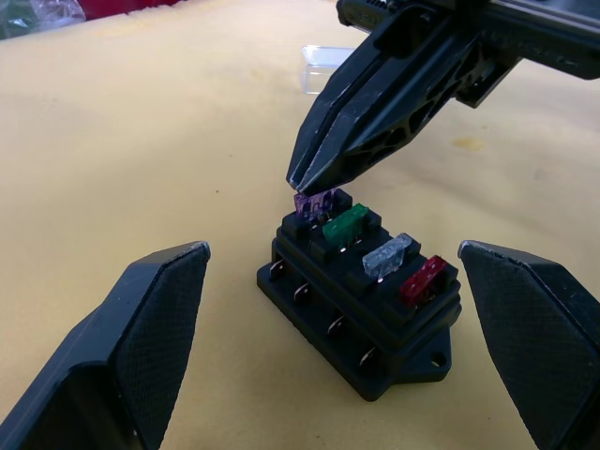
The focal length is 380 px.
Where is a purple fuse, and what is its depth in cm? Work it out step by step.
Location: (317, 205)
Edges: (295, 208), (333, 203)
Span in the image = √((333 − 295)² + (208 − 203)²) = 38 px
Real span ≈ 1.4 cm
Distance from the camera = focal length × real span / span in the image = 380 × 1.4 / 38 = 14.0 cm
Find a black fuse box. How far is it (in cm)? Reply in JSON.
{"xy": [382, 342], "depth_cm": 11.6}
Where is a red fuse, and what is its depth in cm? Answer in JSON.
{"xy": [415, 290], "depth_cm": 11.3}
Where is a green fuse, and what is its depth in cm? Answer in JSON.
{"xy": [344, 229], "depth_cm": 12.8}
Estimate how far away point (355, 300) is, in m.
0.119
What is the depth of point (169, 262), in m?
0.081
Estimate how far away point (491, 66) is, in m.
0.137
